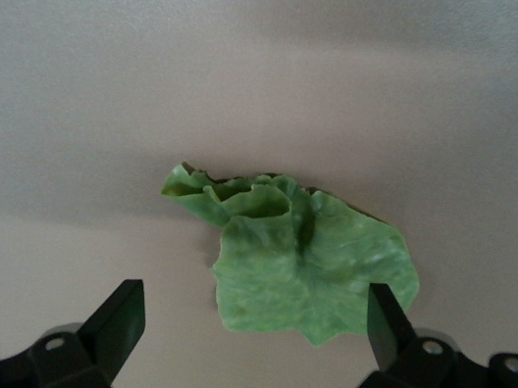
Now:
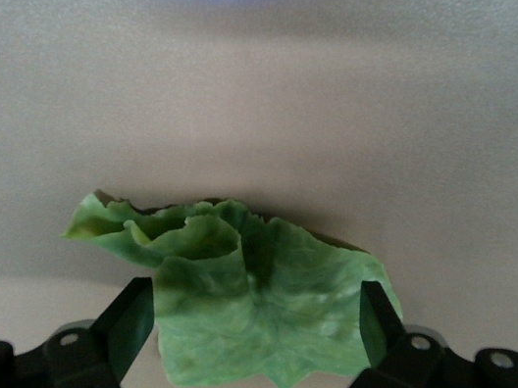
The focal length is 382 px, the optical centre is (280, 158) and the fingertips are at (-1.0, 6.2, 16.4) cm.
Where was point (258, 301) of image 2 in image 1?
[300, 261]
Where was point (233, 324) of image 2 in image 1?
[281, 275]
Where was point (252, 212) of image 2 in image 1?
[301, 186]
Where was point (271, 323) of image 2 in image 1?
[309, 280]
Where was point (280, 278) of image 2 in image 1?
[320, 238]
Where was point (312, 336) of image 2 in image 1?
[343, 292]
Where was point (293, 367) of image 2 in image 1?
[325, 324]
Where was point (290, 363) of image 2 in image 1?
[323, 320]
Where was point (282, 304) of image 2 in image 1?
[319, 264]
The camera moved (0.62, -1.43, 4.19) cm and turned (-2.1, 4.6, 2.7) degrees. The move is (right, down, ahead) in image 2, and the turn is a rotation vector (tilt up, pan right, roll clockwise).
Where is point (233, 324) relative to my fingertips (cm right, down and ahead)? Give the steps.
Match in image 1: (281, 275)
Lens distortion: small
With the camera's turn undone = (281, 275) rotated by (2.1, -4.6, -2.7) degrees = (256, 261)
Shift in y = 261 - 324 = -63 px
Pixels from centre = 261 - 158 = 103 px
Depth = (focal length * move down - pixels from centre * move ahead) / shift = (382 * (-1.43) - 103 * 4.19) / (-63) = (-546.26 - 431.57) / (-63) = -977.83 / (-63) = 15.5 cm
Right of the camera = (x - centre x) * depth / focal length = (233 - 280) * 15.5 / 382 = -1.9 cm
Down from the camera = (y - centre y) * depth / focal length = (324 - 158) * 15.5 / 382 = 6.7 cm
Offset = (right, down, depth) - fingertips = (-1.9, 6.7, 15.5) - (-1.0, 6.2, 16.4) = (-0.9, 0.5, -0.9) cm
Would closing now pinch that exact spot? yes
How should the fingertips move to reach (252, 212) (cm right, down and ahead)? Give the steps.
Match in image 1: (301, 186)
Lens distortion: small
With the camera's turn undone = (301, 186) rotated by (2.1, -4.6, -2.7) degrees = (271, 172)
Shift in y = 172 - 212 = -40 px
Pixels from centre = 172 - 158 = 14 px
Depth = (focal length * move down - pixels from centre * move ahead) / shift = (382 * (-1.43) - 14 * 4.19) / (-40) = (-546.26 - 58.66) / (-40) = -604.92 / (-40) = 15.1 cm
Right of the camera = (x - centre x) * depth / focal length = (252 - 280) * 15.1 / 382 = -1.1 cm
Down from the camera = (y - centre y) * depth / focal length = (212 - 158) * 15.1 / 382 = 2.1 cm
Offset = (right, down, depth) - fingertips = (-1.1, 2.1, 15.1) - (-1.0, 6.2, 16.4) = (-0.1, -4.1, -1.3) cm
Would closing now pinch that exact spot? no
